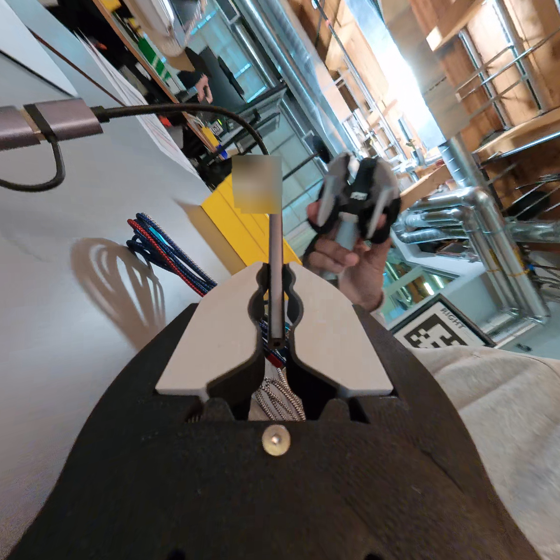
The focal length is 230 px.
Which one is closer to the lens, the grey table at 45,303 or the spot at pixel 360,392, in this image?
The spot at pixel 360,392

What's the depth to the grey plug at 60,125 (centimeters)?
10.2cm

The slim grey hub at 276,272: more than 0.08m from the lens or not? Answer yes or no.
Yes

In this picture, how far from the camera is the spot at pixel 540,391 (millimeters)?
299mm

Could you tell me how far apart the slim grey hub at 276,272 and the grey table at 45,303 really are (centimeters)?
11.3cm

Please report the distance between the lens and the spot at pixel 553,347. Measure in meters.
2.371m

